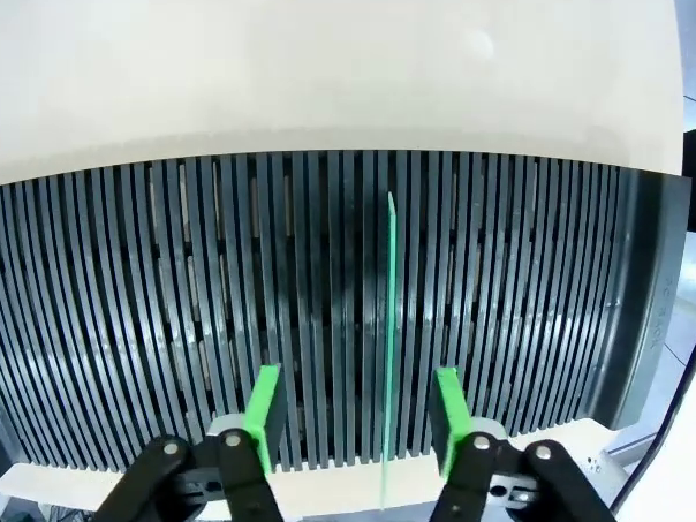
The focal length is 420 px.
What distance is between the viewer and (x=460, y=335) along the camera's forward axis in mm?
216

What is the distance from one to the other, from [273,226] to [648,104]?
268mm

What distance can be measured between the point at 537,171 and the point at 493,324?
0.087m

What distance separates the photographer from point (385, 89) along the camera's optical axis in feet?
0.647

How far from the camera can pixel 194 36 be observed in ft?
0.572

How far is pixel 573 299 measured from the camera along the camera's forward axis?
0.221 metres

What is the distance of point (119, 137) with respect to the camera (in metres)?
0.181

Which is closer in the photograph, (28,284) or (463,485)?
(463,485)

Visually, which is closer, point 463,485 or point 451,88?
point 463,485

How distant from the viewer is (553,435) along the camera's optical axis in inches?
10.96

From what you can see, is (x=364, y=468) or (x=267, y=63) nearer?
(x=267, y=63)

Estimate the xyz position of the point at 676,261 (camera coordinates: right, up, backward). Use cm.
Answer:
(20.8, 0.2, -20.2)

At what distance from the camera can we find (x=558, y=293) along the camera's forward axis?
22.0 centimetres

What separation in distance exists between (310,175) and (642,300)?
0.213m

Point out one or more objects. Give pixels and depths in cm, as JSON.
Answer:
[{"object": "ribbed rack", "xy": [157, 274], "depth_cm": 18.3}]

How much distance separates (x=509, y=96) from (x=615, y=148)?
9.1 cm

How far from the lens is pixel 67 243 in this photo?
17.1 cm

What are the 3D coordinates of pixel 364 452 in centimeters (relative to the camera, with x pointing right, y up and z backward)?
(1.0, -11.3, -22.6)
